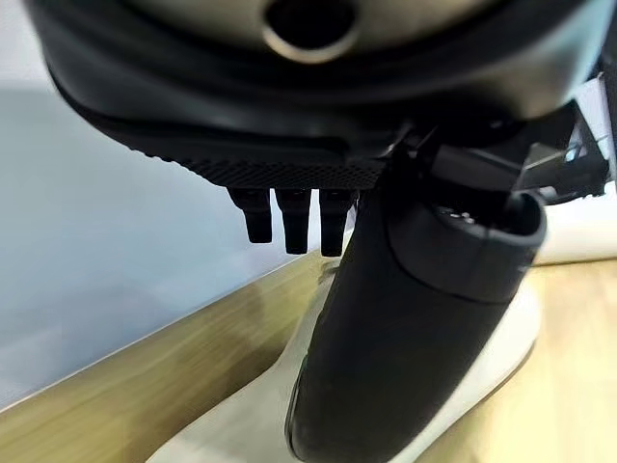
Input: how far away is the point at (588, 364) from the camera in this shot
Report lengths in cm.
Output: 12.8cm
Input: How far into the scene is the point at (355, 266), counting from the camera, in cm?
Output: 7.0cm
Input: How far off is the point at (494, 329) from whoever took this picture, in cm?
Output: 6.5cm
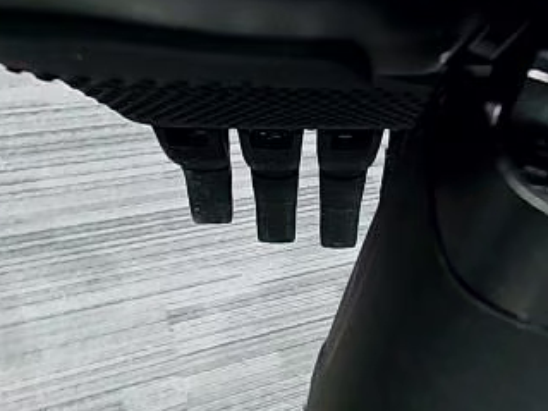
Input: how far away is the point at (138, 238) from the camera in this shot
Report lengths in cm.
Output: 58.3cm
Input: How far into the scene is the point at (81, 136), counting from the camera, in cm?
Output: 59.0cm
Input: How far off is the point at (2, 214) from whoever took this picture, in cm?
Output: 56.2cm
